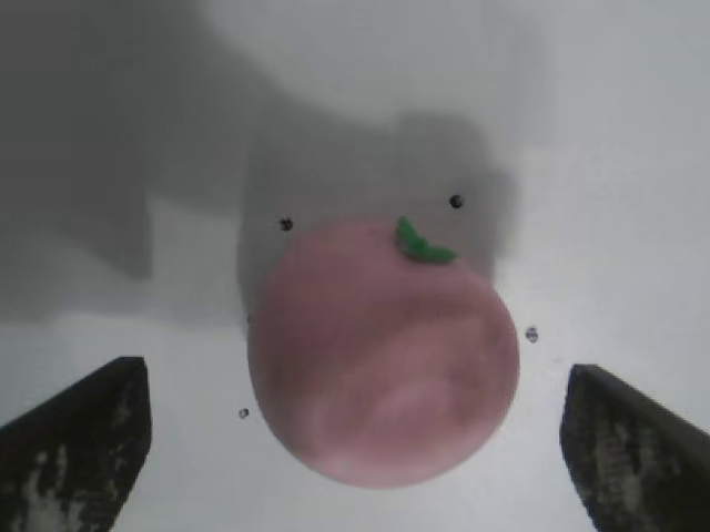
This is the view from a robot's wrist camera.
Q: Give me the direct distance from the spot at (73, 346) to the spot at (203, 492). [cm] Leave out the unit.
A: 6.3
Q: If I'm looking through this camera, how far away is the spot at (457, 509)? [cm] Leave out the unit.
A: 18.7
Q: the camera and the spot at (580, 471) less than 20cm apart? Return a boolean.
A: true
